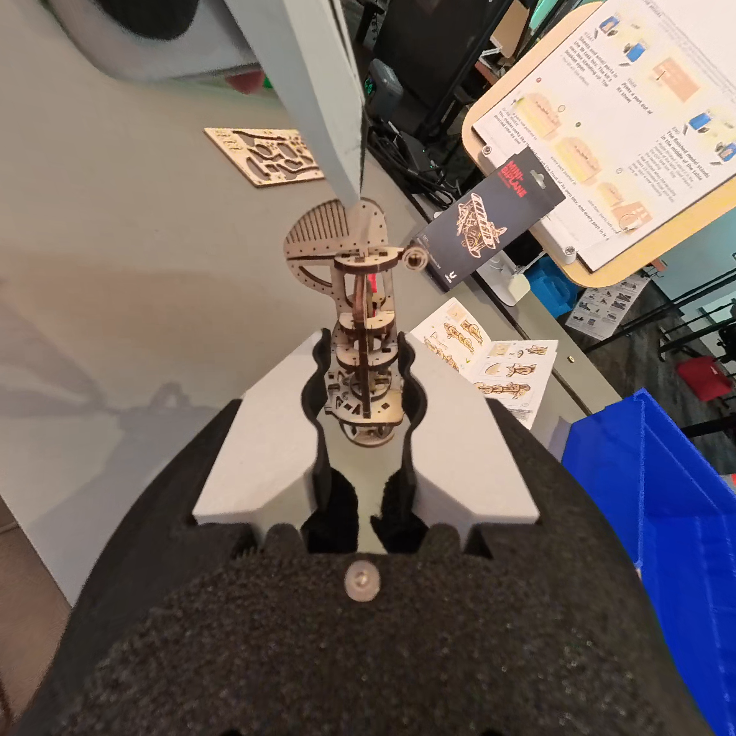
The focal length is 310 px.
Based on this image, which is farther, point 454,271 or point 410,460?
point 454,271

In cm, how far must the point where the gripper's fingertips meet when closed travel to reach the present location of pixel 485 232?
37.5

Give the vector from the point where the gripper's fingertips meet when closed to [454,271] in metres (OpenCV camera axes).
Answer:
(0.126, -0.123, 0.293)

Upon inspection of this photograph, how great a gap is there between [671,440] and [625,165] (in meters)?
0.377

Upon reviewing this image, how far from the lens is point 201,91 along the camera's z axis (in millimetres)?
389

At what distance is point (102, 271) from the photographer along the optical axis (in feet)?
0.749

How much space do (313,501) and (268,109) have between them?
0.574 m

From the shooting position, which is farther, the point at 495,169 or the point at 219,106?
the point at 495,169

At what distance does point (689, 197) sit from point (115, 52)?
0.604 metres

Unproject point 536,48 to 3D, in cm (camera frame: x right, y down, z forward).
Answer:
(23.9, -45.4, 43.8)

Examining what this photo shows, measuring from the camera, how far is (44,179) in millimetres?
237

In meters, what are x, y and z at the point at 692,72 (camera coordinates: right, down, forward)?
(0.413, -0.376, 0.393)

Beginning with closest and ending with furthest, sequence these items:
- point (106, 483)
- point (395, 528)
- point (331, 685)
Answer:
1. point (331, 685)
2. point (106, 483)
3. point (395, 528)

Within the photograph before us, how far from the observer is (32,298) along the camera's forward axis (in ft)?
0.650

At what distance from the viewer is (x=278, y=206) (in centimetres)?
36.3

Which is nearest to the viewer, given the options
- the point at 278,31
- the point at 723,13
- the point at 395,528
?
the point at 278,31

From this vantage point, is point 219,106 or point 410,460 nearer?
point 410,460

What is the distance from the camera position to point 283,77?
0.226 ft

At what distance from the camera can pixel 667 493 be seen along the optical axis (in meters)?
0.439

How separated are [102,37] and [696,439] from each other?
13.615 feet

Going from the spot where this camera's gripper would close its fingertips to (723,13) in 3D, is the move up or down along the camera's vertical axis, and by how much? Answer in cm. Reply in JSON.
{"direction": "up", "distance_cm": 42.1}

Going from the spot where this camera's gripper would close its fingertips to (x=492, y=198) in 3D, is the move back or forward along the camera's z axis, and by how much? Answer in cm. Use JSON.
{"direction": "forward", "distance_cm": 28.1}

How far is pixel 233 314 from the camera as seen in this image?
0.267 m

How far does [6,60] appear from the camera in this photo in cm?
26.8

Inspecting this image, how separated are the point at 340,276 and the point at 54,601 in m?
0.204

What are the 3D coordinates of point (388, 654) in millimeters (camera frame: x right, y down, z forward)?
(3, 39, 42)
